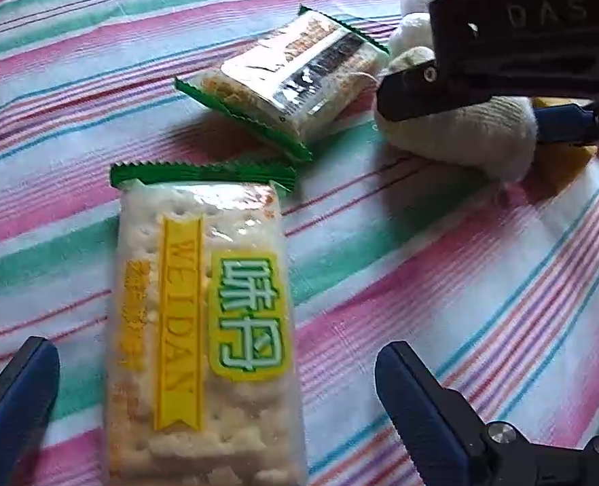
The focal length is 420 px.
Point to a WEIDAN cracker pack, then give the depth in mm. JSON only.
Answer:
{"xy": [202, 332], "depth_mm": 101}

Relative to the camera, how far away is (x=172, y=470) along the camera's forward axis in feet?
0.28

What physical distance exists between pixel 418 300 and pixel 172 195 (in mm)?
92

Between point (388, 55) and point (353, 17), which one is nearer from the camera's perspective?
point (388, 55)

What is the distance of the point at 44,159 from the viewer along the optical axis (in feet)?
0.44

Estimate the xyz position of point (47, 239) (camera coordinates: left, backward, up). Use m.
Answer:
(0.083, -0.120, 0.000)

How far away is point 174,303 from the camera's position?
10.3 centimetres

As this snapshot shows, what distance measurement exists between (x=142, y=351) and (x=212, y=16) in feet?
0.62

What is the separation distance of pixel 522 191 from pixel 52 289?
0.22m

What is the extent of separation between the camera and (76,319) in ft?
0.36

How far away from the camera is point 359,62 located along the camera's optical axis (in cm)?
18.5

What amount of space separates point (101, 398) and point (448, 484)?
9.2cm

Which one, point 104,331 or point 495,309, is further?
point 495,309

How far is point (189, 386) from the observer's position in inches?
3.69

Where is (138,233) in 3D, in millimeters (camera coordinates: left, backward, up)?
(45, -111, 3)

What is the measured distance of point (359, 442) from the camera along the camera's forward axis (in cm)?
11.6

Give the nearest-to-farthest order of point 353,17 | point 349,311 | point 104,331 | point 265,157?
point 104,331 < point 349,311 < point 265,157 < point 353,17

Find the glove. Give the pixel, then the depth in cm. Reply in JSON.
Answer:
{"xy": [464, 128], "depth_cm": 15.6}

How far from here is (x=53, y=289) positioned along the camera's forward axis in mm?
113
